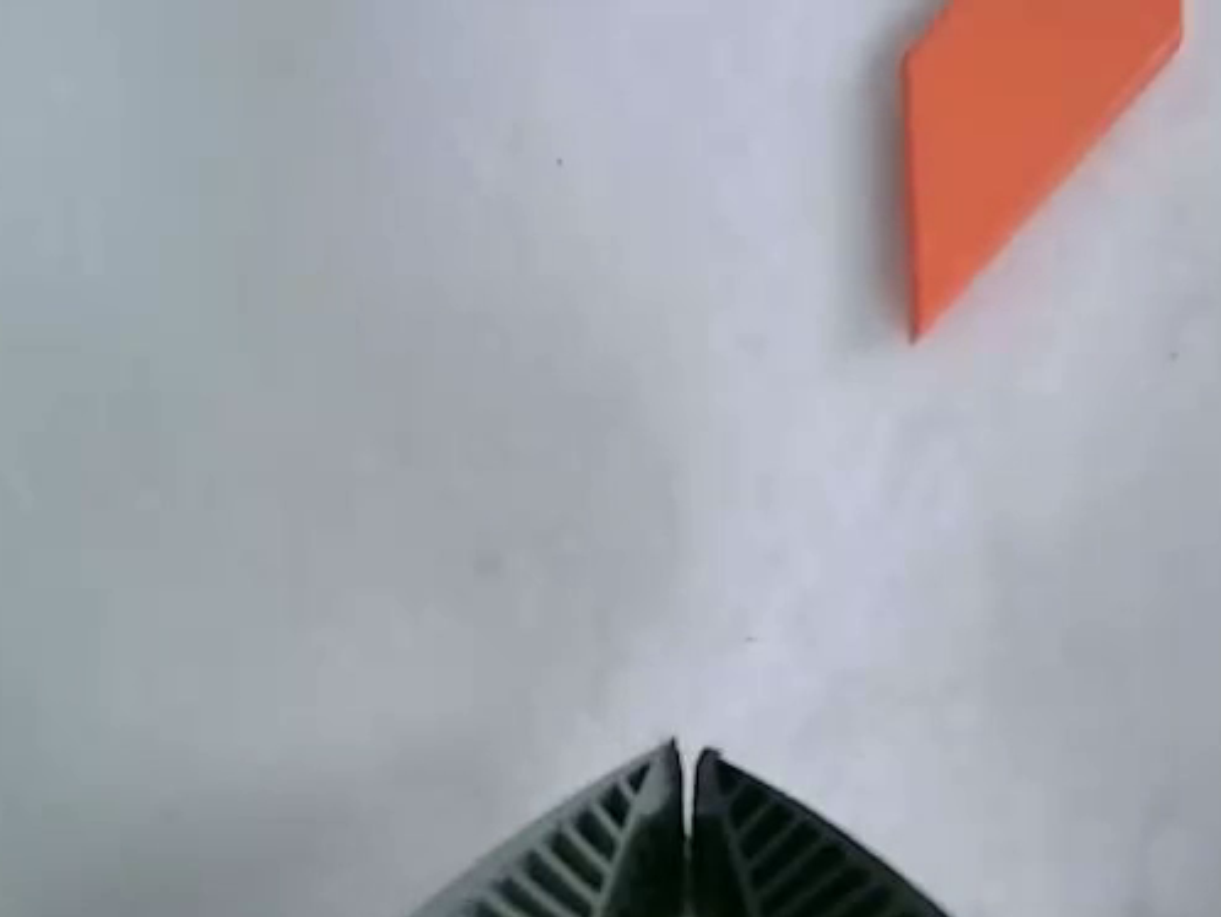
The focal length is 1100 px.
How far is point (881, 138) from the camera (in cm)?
14.7
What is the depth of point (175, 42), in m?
0.15
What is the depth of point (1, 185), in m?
0.15
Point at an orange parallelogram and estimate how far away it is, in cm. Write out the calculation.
Location: (1030, 126)
Edges: (907, 44), (1061, 181)
Apparent size = sqrt((1061 - 907)**2 + (181 - 44)**2) = 206 px
Real size ~ 2.5 cm
Distance from the camera = focal length * real size / apparent size = 1100 * 2.5 / 206 = 13.3 cm
